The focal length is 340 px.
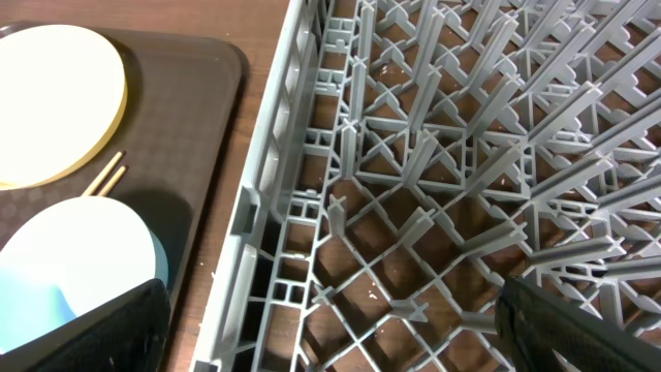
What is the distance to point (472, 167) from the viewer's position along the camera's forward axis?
0.286 meters

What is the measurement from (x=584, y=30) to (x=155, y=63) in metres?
0.384

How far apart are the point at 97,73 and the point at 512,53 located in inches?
16.24

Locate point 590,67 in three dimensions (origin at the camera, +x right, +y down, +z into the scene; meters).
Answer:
(0.250, -0.111, 0.315)

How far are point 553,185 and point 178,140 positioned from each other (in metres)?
0.323

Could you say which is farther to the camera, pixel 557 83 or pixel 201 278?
pixel 557 83

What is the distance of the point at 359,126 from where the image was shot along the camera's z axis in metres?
0.305

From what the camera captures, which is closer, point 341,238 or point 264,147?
point 264,147

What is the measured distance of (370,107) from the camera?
0.312 metres

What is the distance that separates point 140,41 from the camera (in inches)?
14.09

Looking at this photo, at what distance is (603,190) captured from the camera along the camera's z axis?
275mm

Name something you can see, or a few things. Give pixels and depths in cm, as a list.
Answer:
- brown tray (196, 103): 33.2 cm

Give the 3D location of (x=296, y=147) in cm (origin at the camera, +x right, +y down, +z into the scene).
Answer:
(-2.6, -3.2, 28.4)

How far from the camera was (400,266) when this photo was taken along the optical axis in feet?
0.895

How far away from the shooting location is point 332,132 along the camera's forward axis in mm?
304

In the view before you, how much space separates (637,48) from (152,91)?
1.394ft

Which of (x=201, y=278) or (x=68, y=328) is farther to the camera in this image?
(x=201, y=278)

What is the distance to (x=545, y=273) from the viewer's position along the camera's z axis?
256 millimetres
